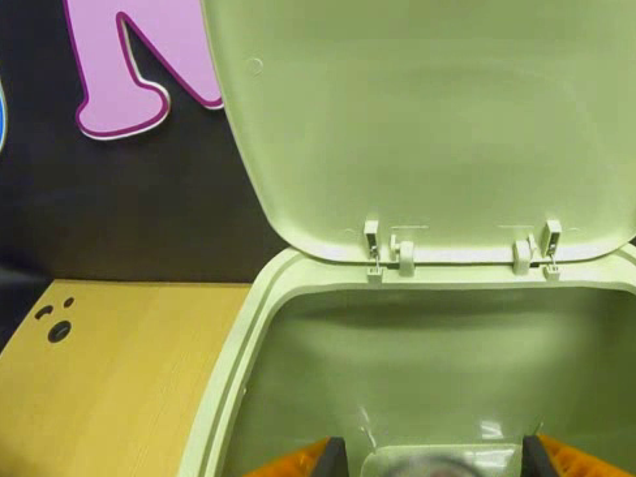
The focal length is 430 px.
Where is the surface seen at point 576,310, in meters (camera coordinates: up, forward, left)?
(-0.044, 0.194, -0.140)

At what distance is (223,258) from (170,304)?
6.14 inches

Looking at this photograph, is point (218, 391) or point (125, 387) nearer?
point (218, 391)

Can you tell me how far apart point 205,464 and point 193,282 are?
517 mm

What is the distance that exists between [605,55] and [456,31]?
57 millimetres

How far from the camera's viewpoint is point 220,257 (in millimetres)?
544

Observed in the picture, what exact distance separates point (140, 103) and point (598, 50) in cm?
36.5

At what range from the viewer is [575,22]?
0.11 m

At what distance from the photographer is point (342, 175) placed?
18.0cm

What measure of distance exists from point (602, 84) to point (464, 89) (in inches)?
2.15

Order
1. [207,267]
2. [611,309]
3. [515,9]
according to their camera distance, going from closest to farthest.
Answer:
1. [515,9]
2. [611,309]
3. [207,267]

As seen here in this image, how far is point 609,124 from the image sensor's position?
0.13 m

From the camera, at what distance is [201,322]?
577mm

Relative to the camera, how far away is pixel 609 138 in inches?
5.40

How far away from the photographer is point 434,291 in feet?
0.67

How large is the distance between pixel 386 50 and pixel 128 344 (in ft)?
1.91

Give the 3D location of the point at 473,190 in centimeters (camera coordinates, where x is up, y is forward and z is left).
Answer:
(2.4, 17.3, -6.7)

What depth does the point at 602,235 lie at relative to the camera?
0.560ft

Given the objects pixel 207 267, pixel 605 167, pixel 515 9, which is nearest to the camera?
pixel 515 9

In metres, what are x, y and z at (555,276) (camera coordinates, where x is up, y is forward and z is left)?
(-0.020, 0.180, -0.115)

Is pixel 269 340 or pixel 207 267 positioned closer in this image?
pixel 269 340

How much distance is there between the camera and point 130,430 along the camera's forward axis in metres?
0.43
